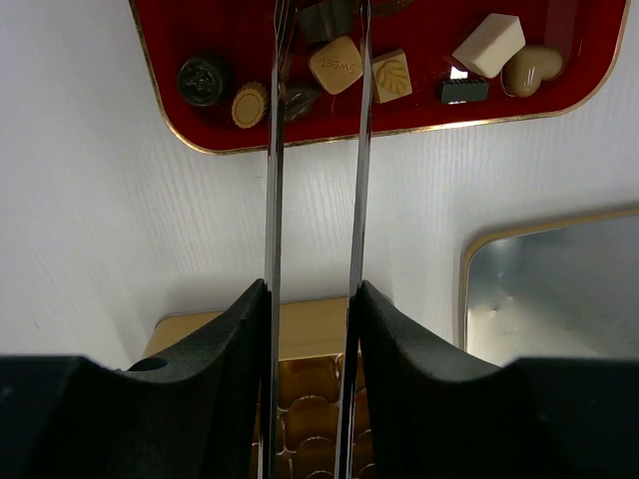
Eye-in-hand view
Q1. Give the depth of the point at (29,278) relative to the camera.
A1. Somewhere near 11in.

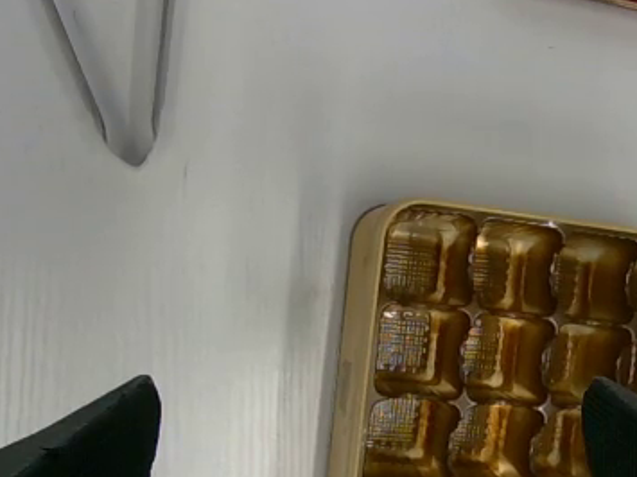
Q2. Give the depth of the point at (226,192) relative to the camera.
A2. Somewhere near 14in.

